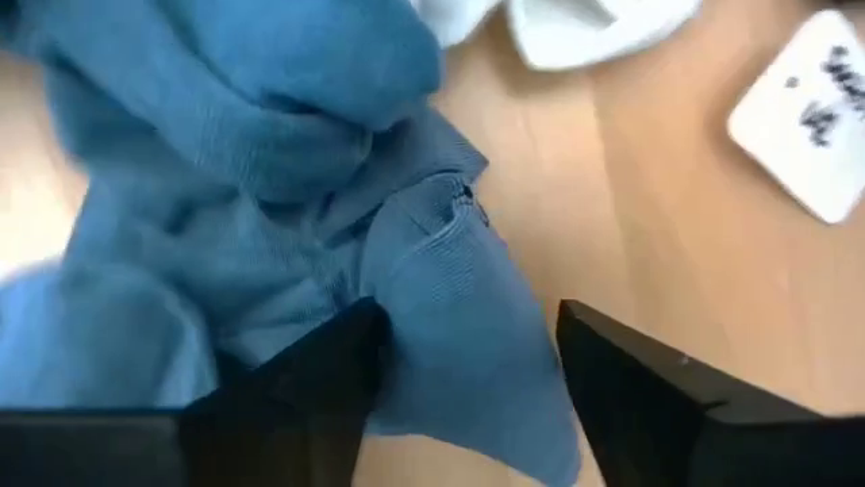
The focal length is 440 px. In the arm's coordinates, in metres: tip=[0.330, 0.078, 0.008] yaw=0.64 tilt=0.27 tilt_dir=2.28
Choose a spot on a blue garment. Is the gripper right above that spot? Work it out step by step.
Blue garment: pixel (446, 318)
Spot straight below the gripper: (477, 320)
Offset right in the picture: about -0.008 m
Offset up in the picture: about 0.005 m
Picture right, in the arm's axes = (cos(yaw), sin(yaw)) = (cos(0.64), sin(0.64)) = (0.802, 0.597)
Picture up, in the arm's axes = (-sin(yaw), cos(yaw)) = (-0.597, 0.802)
Move = offset right * picture right + offset up * picture up = -0.008 * (0.802, 0.597) + 0.005 * (-0.597, 0.802) = (-0.009, -0.001) m
New position = tip + move = (0.330, 0.078) + (-0.009, -0.001) = (0.321, 0.077) m
Distance to move = sqrt((-0.009)^2 + (-0.001)^2) = 0.009 m
Lined up (within 0.02 m)? 0.009 < 0.02, so yes
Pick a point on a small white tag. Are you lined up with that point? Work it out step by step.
Small white tag: pixel (810, 115)
Spot straight below the gripper: (477, 320)
Offset right in the picture: about 0.091 m
Offset up in the picture: about 0.053 m
Picture right, in the arm's axes = (cos(yaw), sin(yaw)) = (cos(0.64), sin(0.64)) = (0.802, 0.597)
Picture up, in the arm's axes = (-sin(yaw), cos(yaw)) = (-0.597, 0.802)
Move = offset right * picture right + offset up * picture up = 0.091 * (0.802, 0.597) + 0.053 * (-0.597, 0.802) = (0.041, 0.097) m
New position = tip + move = (0.330, 0.078) + (0.041, 0.097) = (0.371, 0.175) m
Distance to move = sqrt(0.041^2 + 0.097^2) = 0.105 m
Lined up (within 0.02 m)? 0.105 >= 0.02, so no
